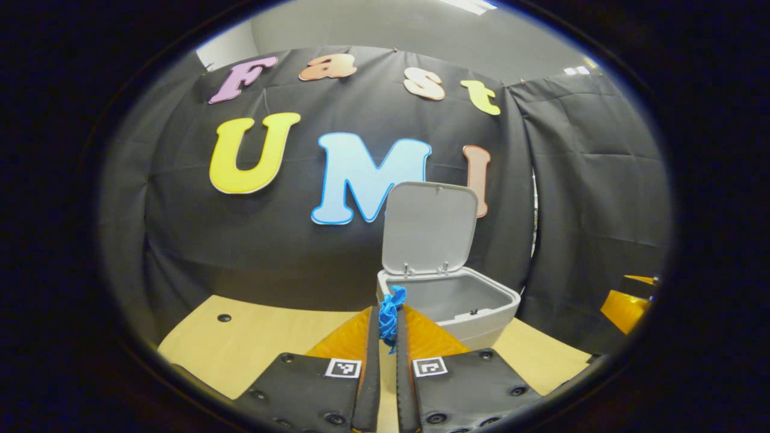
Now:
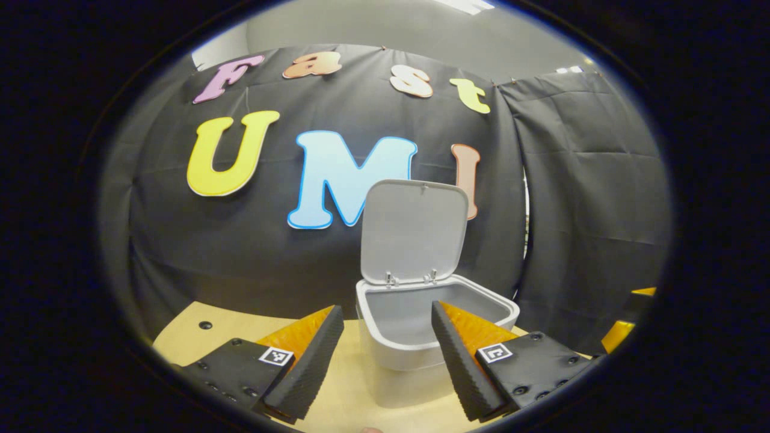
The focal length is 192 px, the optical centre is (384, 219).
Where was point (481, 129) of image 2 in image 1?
[492, 131]
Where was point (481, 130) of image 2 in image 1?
[492, 132]
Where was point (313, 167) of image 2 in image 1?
[335, 167]
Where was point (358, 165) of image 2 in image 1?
[377, 165]
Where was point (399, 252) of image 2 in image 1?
[416, 246]
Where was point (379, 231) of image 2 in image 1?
[399, 227]
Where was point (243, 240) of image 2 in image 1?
[267, 235]
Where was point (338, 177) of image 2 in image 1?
[358, 177]
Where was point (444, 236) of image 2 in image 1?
[456, 232]
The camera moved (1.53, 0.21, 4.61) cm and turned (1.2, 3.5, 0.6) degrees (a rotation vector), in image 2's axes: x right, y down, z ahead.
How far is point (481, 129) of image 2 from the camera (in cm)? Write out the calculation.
In image 1: (492, 131)
Lens distortion: too large to triangulate
Estimated depth: about 69.1 cm
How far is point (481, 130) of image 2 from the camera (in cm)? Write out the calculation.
In image 1: (492, 132)
Lens distortion: too large to triangulate
Estimated depth: about 69.1 cm
